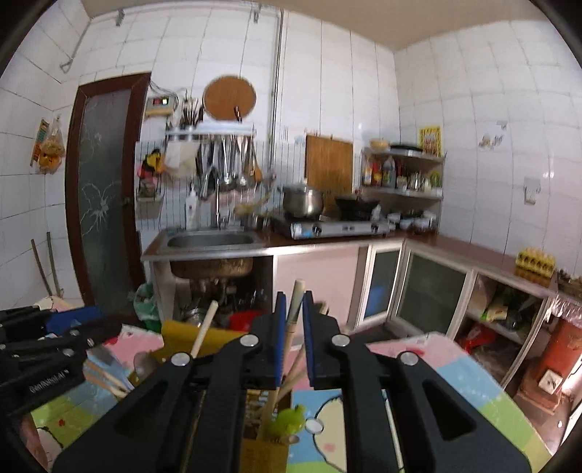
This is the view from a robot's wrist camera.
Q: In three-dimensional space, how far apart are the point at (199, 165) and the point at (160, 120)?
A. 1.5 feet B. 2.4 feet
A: A.
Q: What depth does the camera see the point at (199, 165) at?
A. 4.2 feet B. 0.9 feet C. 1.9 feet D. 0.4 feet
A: A.
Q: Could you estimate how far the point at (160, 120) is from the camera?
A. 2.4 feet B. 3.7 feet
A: B.
